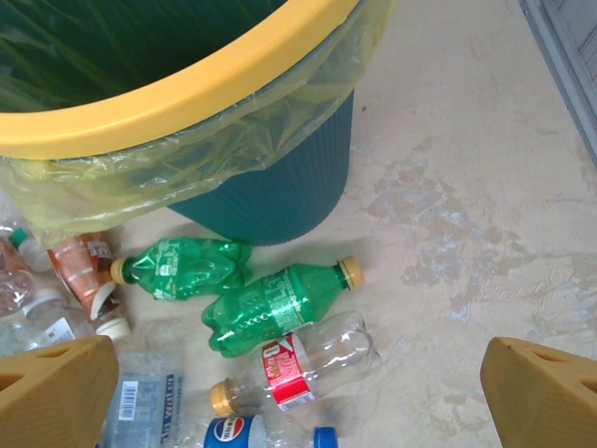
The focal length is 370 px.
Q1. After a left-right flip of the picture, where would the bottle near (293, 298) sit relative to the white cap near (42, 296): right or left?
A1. left

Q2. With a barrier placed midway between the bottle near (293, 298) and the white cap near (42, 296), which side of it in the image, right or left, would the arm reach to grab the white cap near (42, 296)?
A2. left

